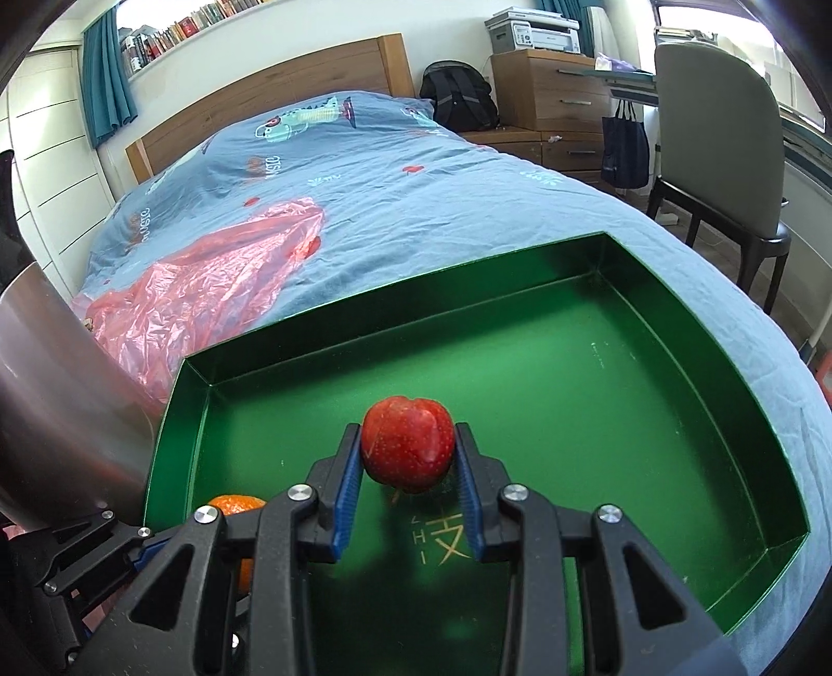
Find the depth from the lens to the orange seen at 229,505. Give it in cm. 9.6 cm, roughly.
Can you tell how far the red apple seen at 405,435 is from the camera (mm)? The depth is 100 mm.
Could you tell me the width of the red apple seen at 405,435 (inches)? About 1.2 in across.
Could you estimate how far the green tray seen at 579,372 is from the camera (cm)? I'd say 14.8 cm.
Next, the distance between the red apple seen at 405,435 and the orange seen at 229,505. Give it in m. I'd say 0.073 m.
